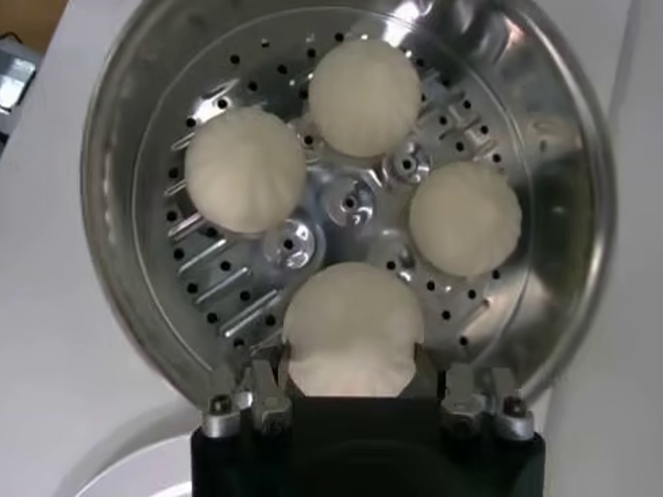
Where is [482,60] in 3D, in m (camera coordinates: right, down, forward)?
(0.105, -0.131, 0.307)

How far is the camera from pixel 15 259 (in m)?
0.398

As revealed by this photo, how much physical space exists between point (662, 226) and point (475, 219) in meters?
0.278

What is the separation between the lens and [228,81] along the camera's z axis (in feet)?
0.984

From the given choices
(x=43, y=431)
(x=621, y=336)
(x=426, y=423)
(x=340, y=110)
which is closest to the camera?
(x=426, y=423)

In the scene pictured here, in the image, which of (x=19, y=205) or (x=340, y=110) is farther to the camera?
(x=19, y=205)

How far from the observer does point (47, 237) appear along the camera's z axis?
0.405 metres

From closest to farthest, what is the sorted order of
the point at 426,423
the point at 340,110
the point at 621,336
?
the point at 426,423 → the point at 340,110 → the point at 621,336

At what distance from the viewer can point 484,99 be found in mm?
325

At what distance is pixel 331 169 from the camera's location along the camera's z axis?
0.305 m

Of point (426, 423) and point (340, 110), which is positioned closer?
point (426, 423)

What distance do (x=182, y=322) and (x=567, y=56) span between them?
280 mm

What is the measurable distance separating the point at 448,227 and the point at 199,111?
0.180m

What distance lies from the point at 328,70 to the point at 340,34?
6.1 cm

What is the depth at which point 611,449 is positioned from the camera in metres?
0.394

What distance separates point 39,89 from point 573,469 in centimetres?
62.9

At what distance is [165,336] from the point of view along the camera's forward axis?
23.9 cm

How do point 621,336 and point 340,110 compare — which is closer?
point 340,110

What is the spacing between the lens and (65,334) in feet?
1.300

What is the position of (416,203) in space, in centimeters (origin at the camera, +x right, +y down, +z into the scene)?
(5.7, -3.0, 29.5)

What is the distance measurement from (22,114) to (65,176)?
7.2 cm

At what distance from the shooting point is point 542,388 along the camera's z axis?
235 mm

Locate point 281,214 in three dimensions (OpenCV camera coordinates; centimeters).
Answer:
(-3.0, -2.1, 26.8)
